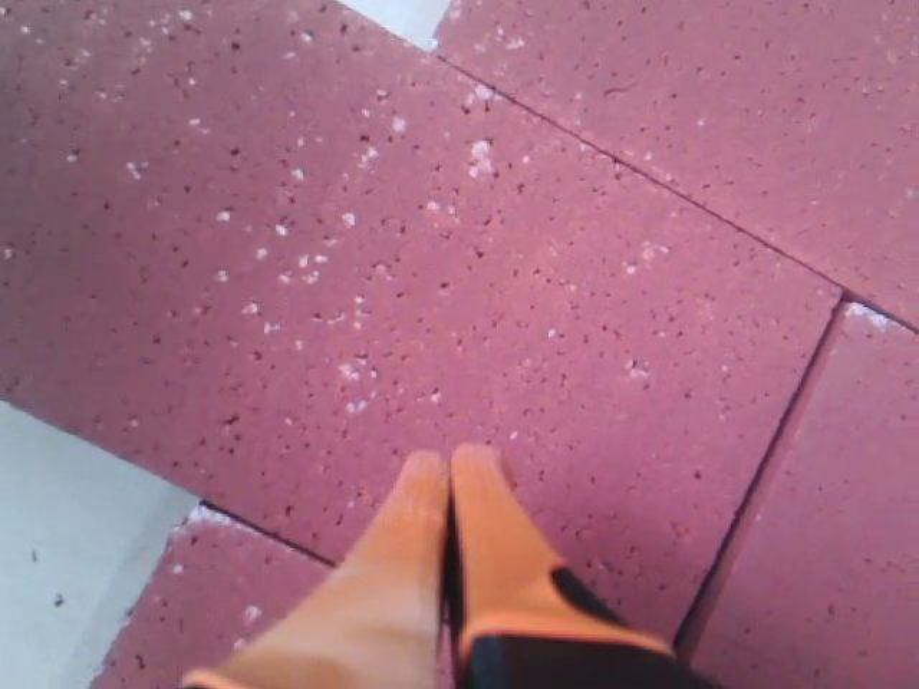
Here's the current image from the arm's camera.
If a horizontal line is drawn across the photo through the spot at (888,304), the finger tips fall below it.
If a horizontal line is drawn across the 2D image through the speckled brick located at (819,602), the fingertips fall above it.
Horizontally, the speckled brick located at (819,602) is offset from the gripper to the right.
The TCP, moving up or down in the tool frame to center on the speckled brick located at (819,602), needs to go 5.9 centimetres down.
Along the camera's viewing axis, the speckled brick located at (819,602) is 18.0 centimetres out.
